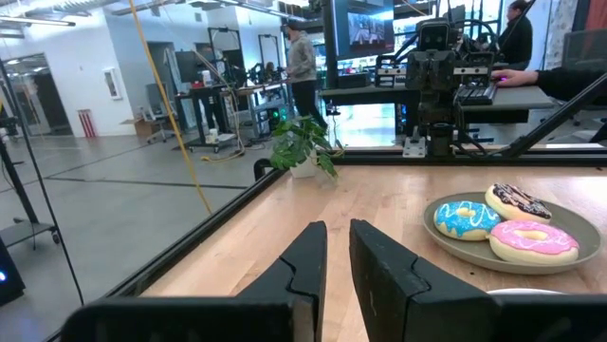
The lateral offset of the blue donut @ (486, 218) from the gripper fingertips is 0.226 m to the right.
Depth aside, aligning with the white-and-pink sprinkled donut @ (529, 242) needs a move of 0.240 m to the right and 0.133 m down.
The gripper's remaining advance to be level with the white-and-pink sprinkled donut @ (529, 242) is 0.198 m.
